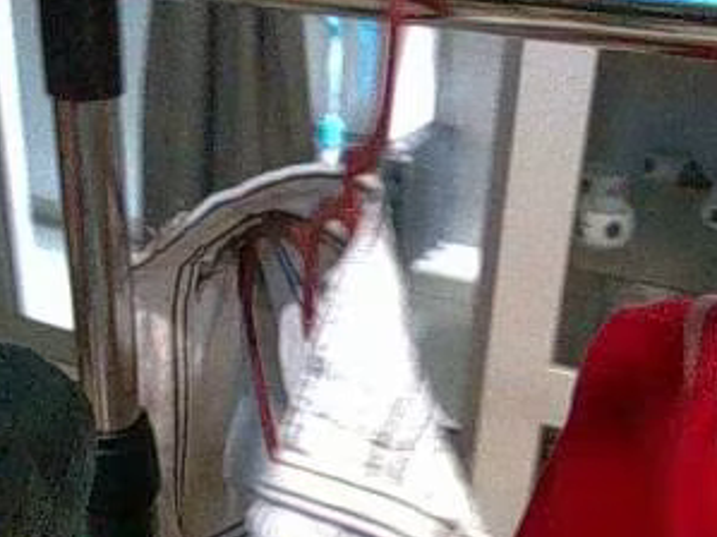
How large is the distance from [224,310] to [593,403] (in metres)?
0.14

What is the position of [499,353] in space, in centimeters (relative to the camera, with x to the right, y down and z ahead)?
(13.5, 8.2, 92.9)

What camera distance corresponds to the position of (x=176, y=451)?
0.38 m

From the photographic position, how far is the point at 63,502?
0.285 ft

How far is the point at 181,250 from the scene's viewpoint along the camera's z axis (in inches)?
13.85

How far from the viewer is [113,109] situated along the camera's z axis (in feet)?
1.05

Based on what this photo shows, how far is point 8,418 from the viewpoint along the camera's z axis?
0.266ft

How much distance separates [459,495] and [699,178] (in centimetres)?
91.0

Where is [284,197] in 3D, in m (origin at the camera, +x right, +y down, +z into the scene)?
(-0.026, -0.024, 0.338)

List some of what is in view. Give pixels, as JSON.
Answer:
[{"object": "upright post", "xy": [106, 372]}]

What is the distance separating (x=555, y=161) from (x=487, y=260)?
0.12 metres

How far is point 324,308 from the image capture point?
0.21 metres

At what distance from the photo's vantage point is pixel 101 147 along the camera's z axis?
320 millimetres

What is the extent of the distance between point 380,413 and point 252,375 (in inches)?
7.85

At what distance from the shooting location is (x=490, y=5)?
0.23 meters
